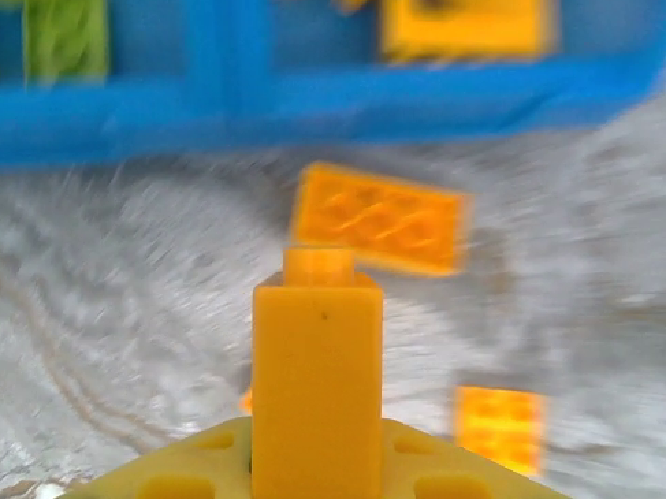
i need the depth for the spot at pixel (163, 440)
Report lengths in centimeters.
Around 20.2 centimeters

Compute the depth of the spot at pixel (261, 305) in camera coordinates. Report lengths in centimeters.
Around 6.3 centimeters

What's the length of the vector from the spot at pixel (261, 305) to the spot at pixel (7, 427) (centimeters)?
Around 18.5 centimeters

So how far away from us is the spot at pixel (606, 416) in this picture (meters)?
Around 0.230 meters

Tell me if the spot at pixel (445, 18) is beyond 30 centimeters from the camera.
No

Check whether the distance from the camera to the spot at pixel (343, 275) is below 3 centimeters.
No

